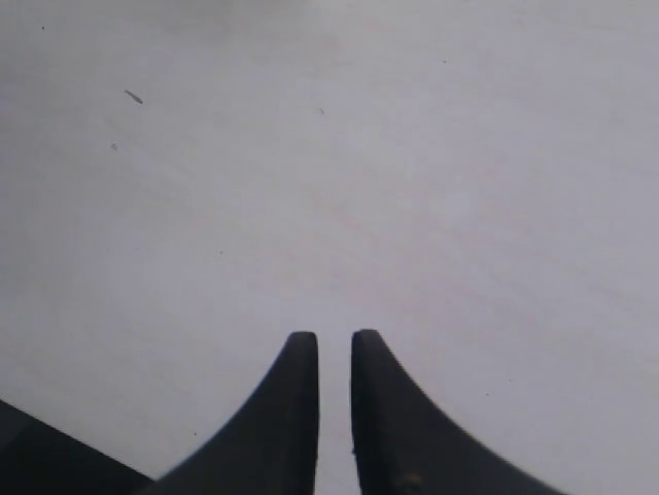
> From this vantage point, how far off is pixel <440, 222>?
10.5 in from the camera.
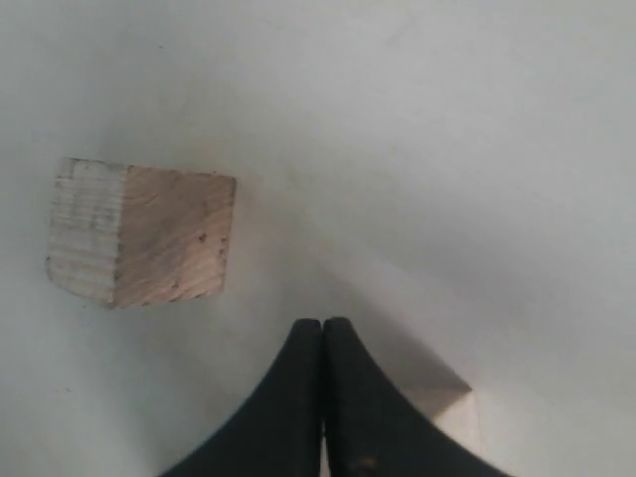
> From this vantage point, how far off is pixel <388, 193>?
6.3 in from the camera.
